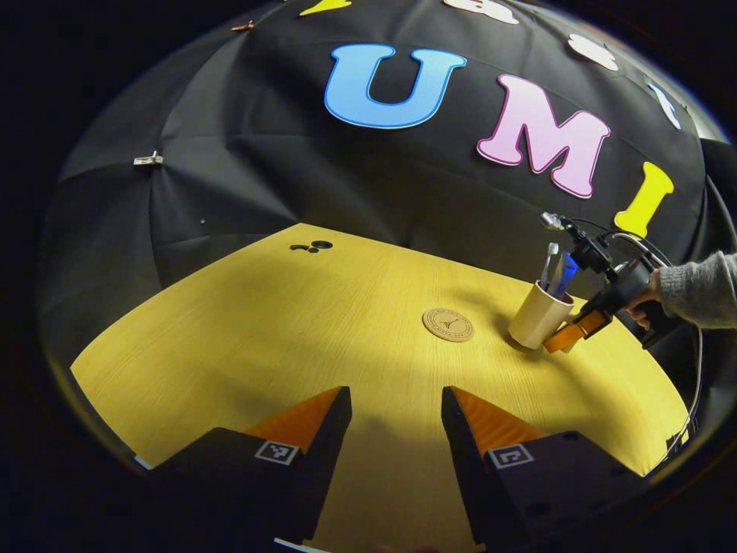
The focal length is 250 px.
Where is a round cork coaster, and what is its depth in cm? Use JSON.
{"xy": [448, 324], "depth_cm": 41.2}
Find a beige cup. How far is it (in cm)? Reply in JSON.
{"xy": [537, 316], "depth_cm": 36.0}
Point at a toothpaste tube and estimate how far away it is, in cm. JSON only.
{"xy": [566, 276], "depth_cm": 33.8}
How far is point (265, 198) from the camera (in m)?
0.565
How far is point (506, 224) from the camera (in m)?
0.593
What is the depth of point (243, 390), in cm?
18.8
